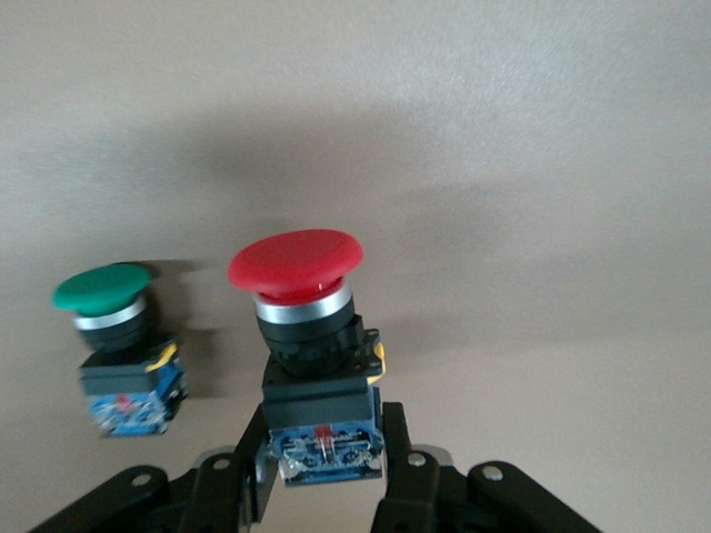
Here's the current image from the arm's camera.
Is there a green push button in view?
Yes, there is.
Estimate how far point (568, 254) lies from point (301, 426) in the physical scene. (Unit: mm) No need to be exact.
approximately 145 millimetres
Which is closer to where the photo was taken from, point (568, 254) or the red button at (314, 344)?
the red button at (314, 344)
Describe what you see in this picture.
Two push-button switches with black and blue bodies, one with a red cap between black gripper fingers and one with a green cap to its left, are seen against a plain pale grey surface.
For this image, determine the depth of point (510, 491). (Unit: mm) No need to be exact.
approximately 101 millimetres
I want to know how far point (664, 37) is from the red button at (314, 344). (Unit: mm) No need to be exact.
approximately 181 millimetres
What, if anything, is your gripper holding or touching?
The gripper's black fingers appear to be holding the switch with the red mushroom-shaped button.
